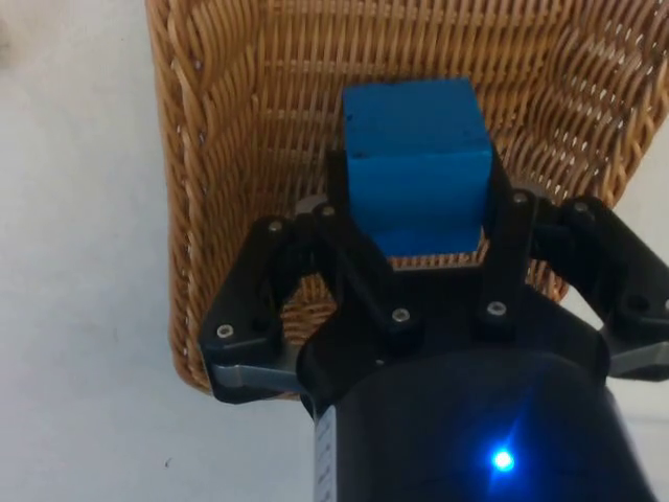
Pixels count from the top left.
Query: Between the point at column 26, row 448 and the woven basket @ column 229, row 157, which is at greater depth?
A) the point at column 26, row 448
B) the woven basket @ column 229, row 157
Result: A
Query: Between the point at column 82, row 418 and the point at column 642, row 153, which is at greater depth?
A) the point at column 642, row 153
B) the point at column 82, row 418
Result: B
Query: Between the point at column 72, row 114 and the point at column 189, row 175, which is at greater depth?
A) the point at column 72, row 114
B) the point at column 189, row 175
Result: A
Query: Estimate, in the real 3D scene, the distance from the point at column 82, row 418 to the woven basket @ column 229, row 157.
A) 290 mm
B) 589 mm
C) 143 mm
D) 71 mm
Result: A
